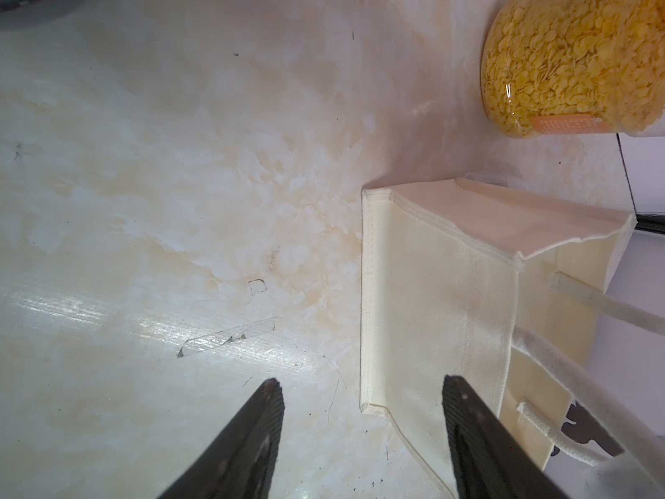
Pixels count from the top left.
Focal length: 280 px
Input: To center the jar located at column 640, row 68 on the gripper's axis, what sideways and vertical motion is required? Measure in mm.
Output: right: 207 millimetres, up: 101 millimetres
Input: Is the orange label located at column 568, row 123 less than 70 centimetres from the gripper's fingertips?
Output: yes
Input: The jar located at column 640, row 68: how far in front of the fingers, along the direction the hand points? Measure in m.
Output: approximately 0.173 metres
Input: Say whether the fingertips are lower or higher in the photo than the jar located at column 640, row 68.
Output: lower
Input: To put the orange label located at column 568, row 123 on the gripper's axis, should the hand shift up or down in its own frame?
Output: up
